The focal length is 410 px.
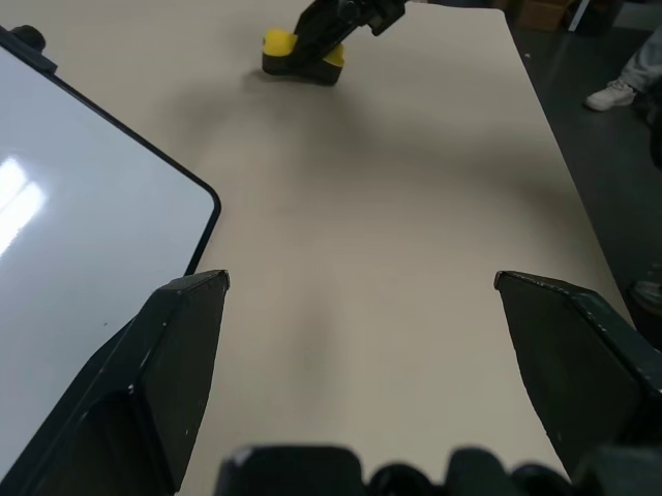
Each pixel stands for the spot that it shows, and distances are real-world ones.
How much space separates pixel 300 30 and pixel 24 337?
298 mm

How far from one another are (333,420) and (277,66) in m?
0.29

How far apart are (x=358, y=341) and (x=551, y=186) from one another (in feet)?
0.65

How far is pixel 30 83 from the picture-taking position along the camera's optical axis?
0.634ft

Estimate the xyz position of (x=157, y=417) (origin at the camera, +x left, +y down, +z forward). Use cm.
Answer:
(2.7, 2.6, 6.2)

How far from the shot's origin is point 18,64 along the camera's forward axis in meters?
0.19

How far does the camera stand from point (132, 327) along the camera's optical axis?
6.7 centimetres

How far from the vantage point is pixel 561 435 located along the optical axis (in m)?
0.07

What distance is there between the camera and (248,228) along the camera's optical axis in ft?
0.78

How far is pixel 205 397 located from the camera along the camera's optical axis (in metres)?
0.09

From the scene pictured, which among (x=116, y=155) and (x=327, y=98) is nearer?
(x=116, y=155)

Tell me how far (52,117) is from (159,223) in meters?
0.07

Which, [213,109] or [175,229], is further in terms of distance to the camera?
[213,109]

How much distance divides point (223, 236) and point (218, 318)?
141 mm

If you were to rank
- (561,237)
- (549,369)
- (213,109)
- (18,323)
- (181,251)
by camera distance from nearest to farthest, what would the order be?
1. (549,369)
2. (18,323)
3. (181,251)
4. (561,237)
5. (213,109)

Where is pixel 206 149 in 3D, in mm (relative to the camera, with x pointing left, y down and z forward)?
(89, -73, 289)

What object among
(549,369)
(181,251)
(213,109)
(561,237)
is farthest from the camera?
(213,109)

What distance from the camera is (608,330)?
0.218ft

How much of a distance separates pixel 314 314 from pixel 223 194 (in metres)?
0.10

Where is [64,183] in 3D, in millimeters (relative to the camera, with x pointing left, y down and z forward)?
(122, -31, 183)

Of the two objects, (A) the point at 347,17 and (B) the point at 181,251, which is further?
(A) the point at 347,17

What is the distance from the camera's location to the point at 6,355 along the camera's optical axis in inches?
5.56

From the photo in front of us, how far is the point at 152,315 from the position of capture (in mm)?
69
